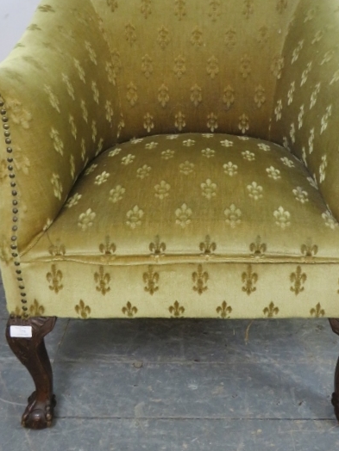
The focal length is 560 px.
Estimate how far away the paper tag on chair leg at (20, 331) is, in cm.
105.6
